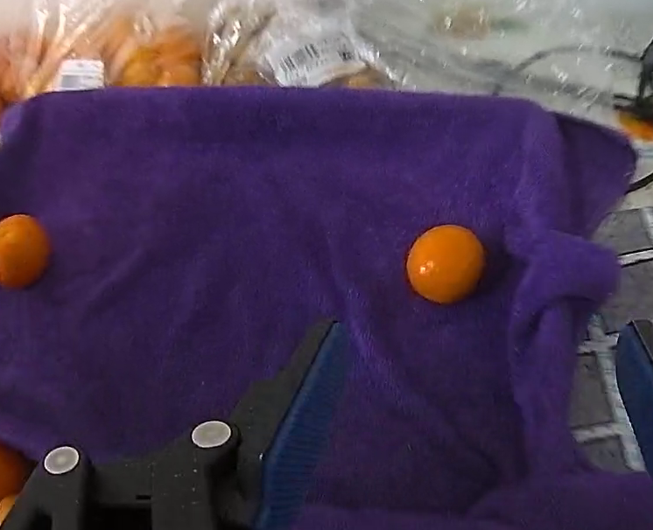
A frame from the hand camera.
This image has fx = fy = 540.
Work out which of the spot at 513,490 and the spot at 135,470 is closer to the camera. Format: JSON
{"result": "spot at 135,470"}
Estimate the camera's range to the spot at 582,190. Give it in millimetres. A rough figure will do. Format: JSON
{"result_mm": 236}
Looking at this photo, is the spot at 312,356 farther from the camera than the spot at 159,485? Format: JSON
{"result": true}
Tell me if the spot at 453,467 is nearer to the camera than 280 millimetres. Format: JSON
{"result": true}
